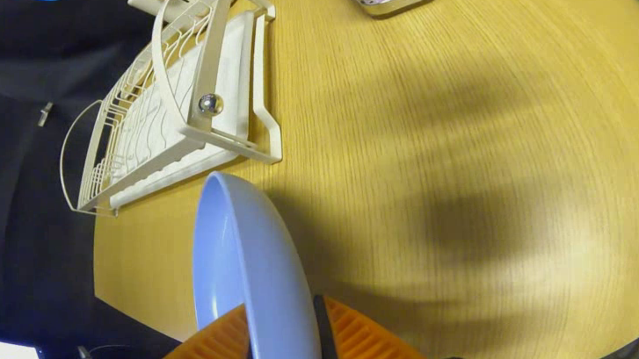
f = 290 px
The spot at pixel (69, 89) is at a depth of 27.5 inches.
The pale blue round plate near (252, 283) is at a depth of 3.5 inches.
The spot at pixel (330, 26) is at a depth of 9.6 inches.
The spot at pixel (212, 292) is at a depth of 8.6 inches.
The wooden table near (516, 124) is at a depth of 5.3 inches.
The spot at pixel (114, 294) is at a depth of 16.2 inches.
